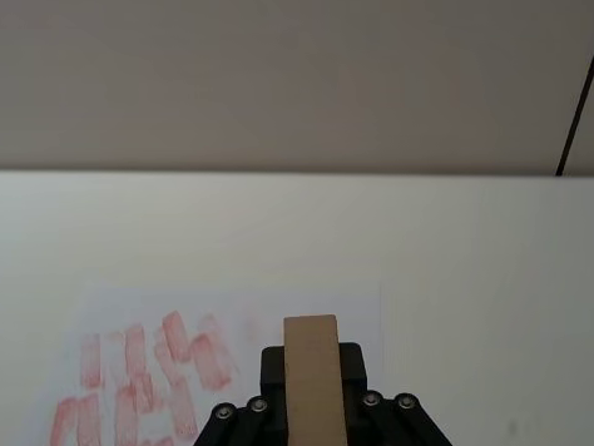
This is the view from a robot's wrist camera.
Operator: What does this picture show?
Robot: A black gripper holds a tan, wood-like block over a white surface where a sheet of paper carries reddish rectangular marks.
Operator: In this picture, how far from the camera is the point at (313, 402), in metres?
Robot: That's 0.150m.
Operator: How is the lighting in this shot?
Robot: Rather dim and soft
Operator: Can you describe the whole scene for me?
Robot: A black gripper with visible screws reaches in from the bottom, holding a tan rectangular block. Beneath it is a pale sheet of paper with many faded red, roughly rectangular marks, lying on a white surface. Behind the surface is a plain greyish-brown background with a thin dark line at the upper right.
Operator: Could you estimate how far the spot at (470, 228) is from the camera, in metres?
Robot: 0.352m from the camera.
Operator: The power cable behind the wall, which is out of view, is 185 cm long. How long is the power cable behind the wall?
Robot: 185 cm
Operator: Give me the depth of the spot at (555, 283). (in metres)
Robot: Looks like 0.314m.
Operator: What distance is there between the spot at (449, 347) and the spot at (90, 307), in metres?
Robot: Best guess: 0.239m.
